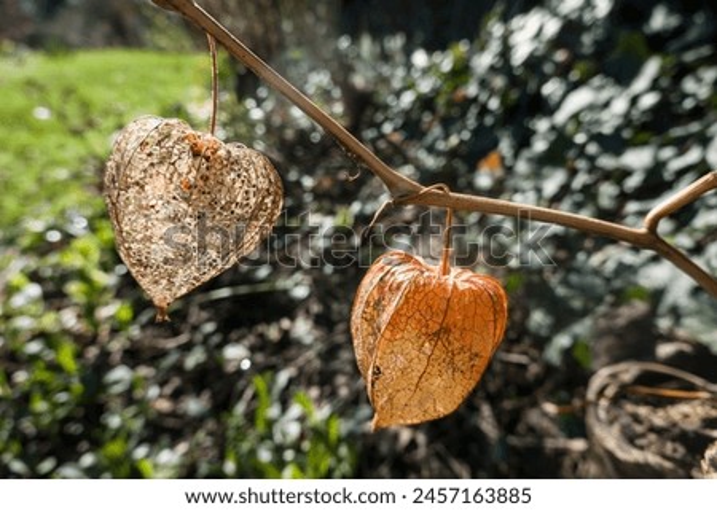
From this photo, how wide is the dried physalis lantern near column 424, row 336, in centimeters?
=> Around 3.6 centimeters
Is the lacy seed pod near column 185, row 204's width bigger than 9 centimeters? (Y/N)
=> N
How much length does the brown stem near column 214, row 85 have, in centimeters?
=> Around 2.4 centimeters
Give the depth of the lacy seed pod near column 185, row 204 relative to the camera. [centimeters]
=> Around 28.2 centimeters
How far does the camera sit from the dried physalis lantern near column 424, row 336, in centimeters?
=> Around 27.6 centimeters
